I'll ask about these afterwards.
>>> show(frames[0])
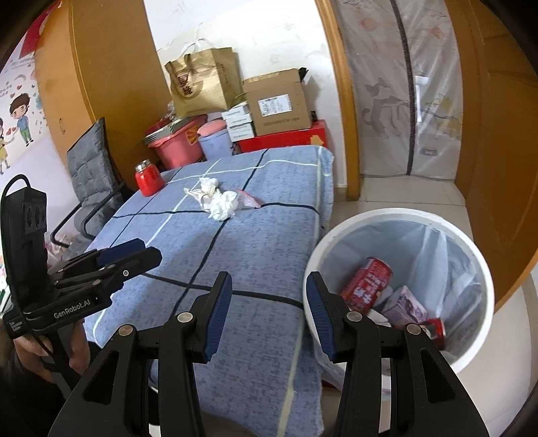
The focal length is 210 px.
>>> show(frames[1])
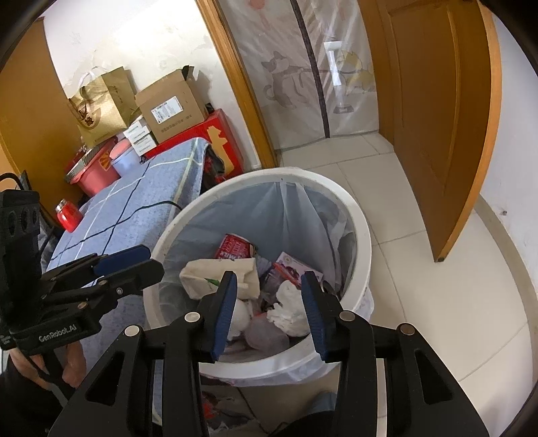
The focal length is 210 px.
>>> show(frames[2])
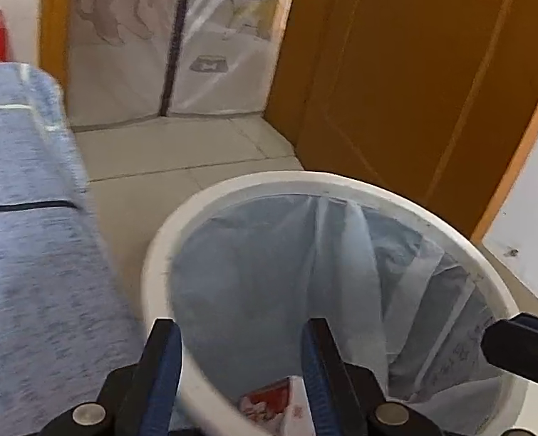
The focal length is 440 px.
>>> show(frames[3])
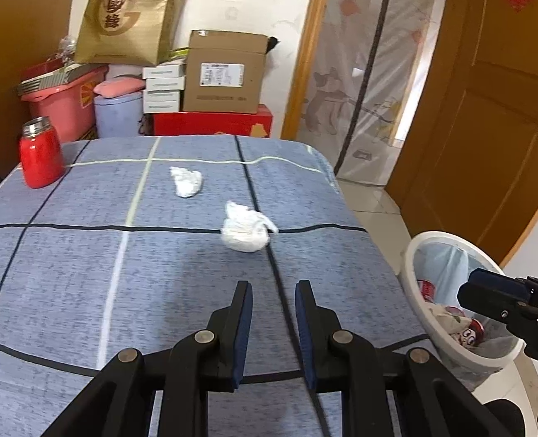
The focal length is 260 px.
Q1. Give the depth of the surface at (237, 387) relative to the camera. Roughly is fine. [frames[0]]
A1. approx. 15 centimeters

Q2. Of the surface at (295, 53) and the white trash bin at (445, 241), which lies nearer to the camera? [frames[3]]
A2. the white trash bin at (445, 241)

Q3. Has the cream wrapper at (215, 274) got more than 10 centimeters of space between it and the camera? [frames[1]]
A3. yep

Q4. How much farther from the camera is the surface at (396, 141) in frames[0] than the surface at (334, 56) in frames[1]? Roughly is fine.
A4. 17 centimeters

